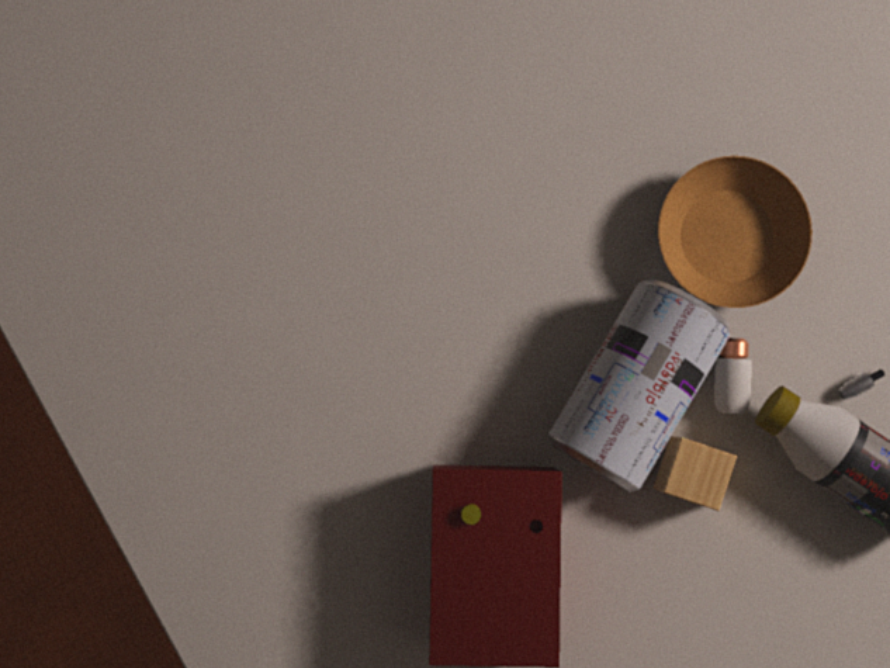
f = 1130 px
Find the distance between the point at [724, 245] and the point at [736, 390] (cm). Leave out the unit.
10
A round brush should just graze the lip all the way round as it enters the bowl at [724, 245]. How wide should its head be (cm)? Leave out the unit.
10
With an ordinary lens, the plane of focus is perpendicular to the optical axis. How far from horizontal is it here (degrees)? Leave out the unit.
4
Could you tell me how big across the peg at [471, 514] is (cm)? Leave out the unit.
1
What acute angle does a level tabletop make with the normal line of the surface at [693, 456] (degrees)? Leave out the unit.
90
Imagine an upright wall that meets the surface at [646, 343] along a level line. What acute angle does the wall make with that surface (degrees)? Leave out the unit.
66
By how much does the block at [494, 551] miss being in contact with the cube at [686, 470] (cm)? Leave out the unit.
7
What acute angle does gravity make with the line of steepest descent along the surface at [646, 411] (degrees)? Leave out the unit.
77
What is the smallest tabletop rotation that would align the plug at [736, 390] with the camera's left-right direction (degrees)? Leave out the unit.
87
